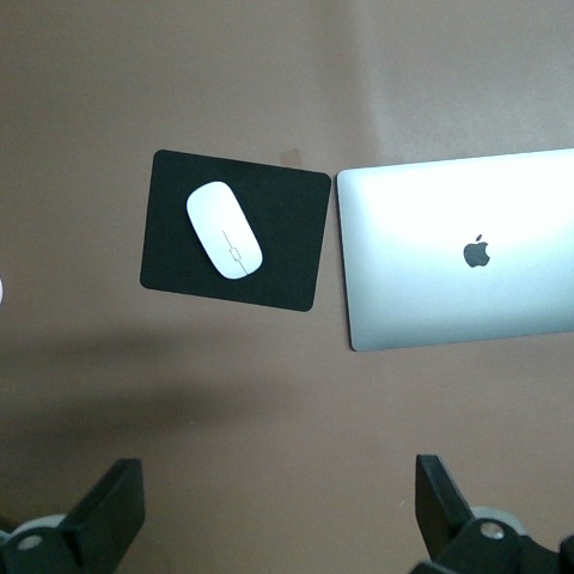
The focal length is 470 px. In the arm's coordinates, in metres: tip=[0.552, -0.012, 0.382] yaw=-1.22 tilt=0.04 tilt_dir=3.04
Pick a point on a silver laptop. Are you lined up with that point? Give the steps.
Silver laptop: pixel (478, 248)
Going straight down, the gripper lands at: (308, 303)
Offset right in the image ≈ 0.199 m
Offset up in the image ≈ 0.061 m
Image right, in the arm's axes = (cos(yaw), sin(yaw)) = (cos(-1.22), sin(-1.22)) = (0.344, -0.939)
Image up, in the arm's axes = (-sin(yaw), cos(yaw)) = (0.939, 0.344)
Move = offset right · image right + offset up · image up = 0.199 · (0.344, -0.939) + 0.061 · (0.939, 0.344) = (0.126, -0.166) m
Goal = tip + move = (0.552, -0.012) + (0.126, -0.166) = (0.678, -0.178) m
Length of the move = √(0.126² + (-0.166)²) = 0.208 m
Lined up (within 0.02 m)? 0.208 ≥ 0.02, so no
